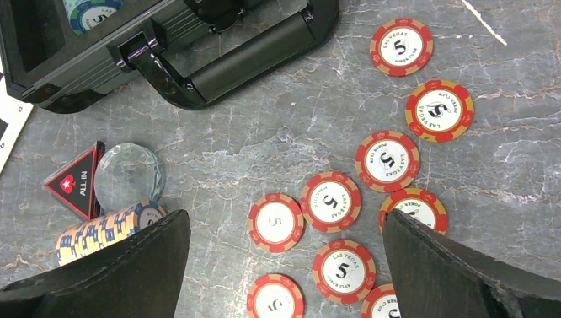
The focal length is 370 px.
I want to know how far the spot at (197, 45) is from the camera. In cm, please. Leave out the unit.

29.2

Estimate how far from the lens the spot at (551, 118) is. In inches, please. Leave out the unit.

8.1

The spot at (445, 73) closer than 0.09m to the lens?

no

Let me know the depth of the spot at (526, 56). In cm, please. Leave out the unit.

21.6

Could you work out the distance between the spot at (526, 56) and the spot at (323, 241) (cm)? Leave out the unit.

16.8

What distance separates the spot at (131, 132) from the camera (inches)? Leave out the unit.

11.8

